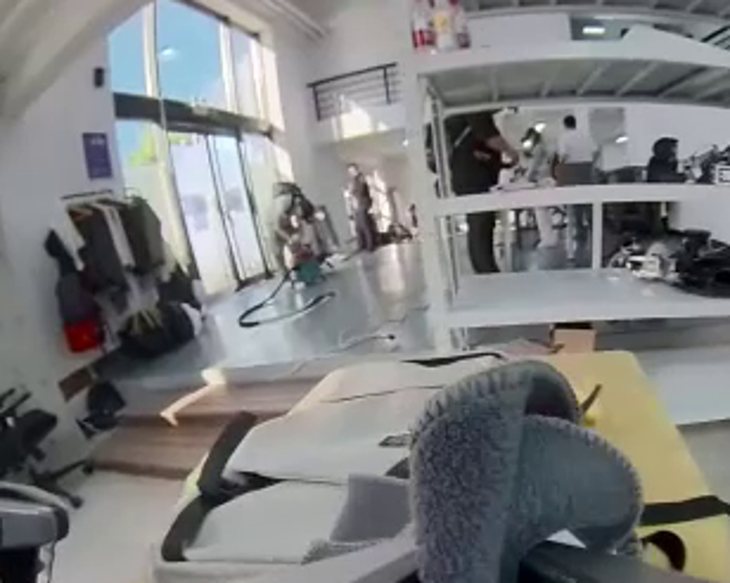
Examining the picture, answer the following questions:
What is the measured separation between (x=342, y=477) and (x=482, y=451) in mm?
241

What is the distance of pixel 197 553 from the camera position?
0.210 m

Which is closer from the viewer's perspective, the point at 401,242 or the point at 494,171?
the point at 494,171

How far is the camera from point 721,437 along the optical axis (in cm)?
88.1

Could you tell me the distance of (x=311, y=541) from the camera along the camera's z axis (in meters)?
0.198

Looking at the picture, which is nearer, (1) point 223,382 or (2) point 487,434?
(2) point 487,434

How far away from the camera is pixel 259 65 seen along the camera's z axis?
6.079 meters

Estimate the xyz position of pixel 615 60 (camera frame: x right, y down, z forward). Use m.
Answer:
(0.677, -0.741, 0.841)

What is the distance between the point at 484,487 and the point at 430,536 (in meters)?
0.017

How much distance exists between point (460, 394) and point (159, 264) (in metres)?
4.045

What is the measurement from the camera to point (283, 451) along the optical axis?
34.2 cm

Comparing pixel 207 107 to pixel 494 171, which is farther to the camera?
pixel 207 107

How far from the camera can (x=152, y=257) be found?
346.8 cm

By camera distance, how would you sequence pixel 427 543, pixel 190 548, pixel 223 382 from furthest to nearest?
pixel 223 382
pixel 190 548
pixel 427 543

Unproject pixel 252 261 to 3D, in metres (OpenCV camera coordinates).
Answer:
(-1.730, -0.472, 5.767)

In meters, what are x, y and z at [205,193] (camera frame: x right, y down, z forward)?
(-2.213, -1.366, 5.084)

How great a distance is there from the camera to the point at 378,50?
245.79 inches

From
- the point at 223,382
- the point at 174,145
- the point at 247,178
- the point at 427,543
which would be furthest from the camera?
the point at 247,178

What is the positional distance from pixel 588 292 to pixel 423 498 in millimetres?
1325

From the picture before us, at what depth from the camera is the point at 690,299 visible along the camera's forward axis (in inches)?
35.29

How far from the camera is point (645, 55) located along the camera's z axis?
0.773m

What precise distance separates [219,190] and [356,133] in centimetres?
272.0

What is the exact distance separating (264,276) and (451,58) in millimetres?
5030
